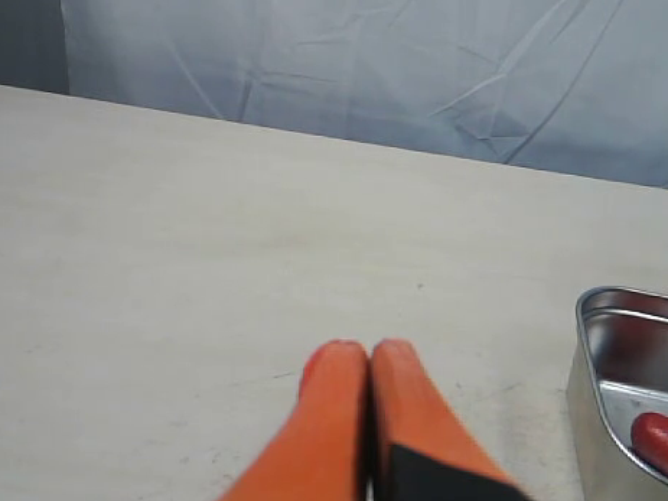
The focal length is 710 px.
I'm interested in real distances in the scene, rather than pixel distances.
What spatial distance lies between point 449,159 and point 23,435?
0.460m

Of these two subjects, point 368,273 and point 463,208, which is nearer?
point 368,273

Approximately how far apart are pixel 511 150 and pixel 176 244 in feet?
1.358

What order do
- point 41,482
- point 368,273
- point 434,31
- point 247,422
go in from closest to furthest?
point 41,482
point 247,422
point 368,273
point 434,31

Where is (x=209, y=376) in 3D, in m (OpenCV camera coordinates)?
(-0.067, 0.068, 0.394)

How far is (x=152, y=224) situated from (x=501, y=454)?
0.927 feet

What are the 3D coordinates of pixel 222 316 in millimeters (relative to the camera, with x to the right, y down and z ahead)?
(-67, 40, 437)

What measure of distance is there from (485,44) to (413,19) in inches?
3.03

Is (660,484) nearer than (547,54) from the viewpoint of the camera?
Yes

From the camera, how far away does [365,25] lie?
0.697 meters

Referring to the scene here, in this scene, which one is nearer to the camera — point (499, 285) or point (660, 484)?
point (660, 484)

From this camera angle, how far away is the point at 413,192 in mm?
615

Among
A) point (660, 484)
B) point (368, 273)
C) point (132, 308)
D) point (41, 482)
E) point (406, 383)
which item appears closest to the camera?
point (406, 383)

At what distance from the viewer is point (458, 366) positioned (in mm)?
431

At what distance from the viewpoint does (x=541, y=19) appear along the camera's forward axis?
0.681m

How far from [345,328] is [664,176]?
49.2 centimetres

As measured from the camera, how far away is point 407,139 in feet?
2.491

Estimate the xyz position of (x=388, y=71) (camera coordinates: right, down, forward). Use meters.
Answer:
(0.056, -0.184, 0.720)

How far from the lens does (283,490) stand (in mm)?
76

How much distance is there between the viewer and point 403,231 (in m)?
0.555

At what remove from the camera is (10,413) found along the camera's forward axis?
0.355 m

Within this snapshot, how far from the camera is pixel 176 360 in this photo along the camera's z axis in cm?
40.1

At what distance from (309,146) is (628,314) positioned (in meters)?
0.340
